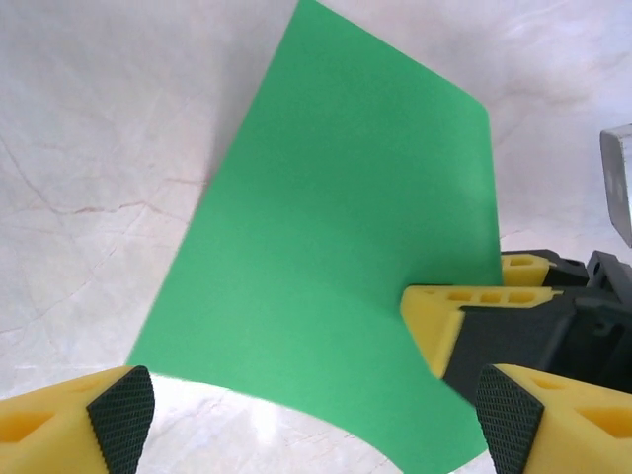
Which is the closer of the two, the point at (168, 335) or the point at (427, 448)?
point at (168, 335)
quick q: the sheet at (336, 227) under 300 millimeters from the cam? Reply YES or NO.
YES.
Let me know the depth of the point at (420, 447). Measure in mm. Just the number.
224
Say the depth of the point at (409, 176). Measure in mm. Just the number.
185
